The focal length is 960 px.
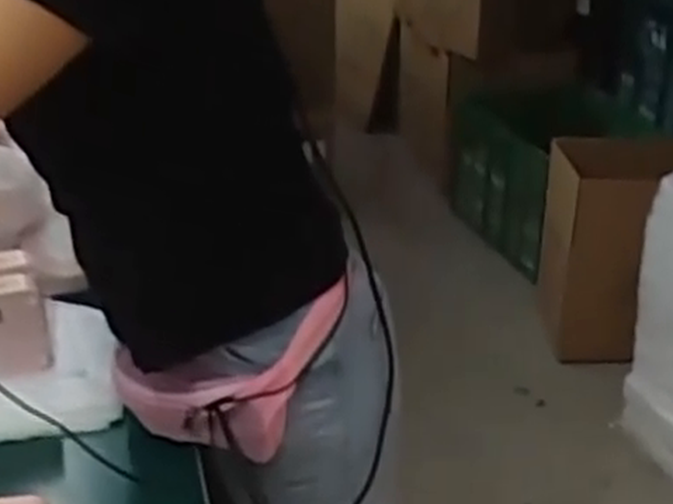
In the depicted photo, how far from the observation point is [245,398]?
91.5 cm

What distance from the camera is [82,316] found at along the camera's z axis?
115.5cm

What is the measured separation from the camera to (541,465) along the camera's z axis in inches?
75.16

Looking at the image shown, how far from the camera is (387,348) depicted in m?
1.019

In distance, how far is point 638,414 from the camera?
1977 mm

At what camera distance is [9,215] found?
120.0 centimetres

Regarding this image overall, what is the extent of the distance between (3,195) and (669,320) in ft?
4.044

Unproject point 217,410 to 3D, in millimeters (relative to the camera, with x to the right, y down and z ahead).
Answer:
(-108, 148, 922)

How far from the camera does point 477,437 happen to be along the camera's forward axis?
6.642 feet

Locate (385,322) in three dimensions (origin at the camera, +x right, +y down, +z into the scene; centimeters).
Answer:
(5.2, 7.3, 100.1)

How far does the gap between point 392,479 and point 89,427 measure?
803 mm

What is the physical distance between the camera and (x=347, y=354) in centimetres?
96.3

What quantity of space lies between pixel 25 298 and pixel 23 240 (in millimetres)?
212

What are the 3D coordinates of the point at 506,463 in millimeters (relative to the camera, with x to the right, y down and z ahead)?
(339, 425, 1894)

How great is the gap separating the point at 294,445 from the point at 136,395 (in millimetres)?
159

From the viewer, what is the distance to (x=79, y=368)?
106.9cm

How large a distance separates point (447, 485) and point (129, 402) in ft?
2.911

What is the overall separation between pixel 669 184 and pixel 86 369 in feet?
3.914
